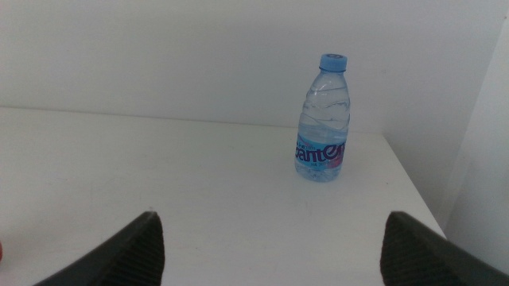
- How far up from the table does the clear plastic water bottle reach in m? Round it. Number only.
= 0.17
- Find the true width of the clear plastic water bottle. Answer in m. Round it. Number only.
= 0.06
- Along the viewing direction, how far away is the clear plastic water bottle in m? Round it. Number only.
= 0.45
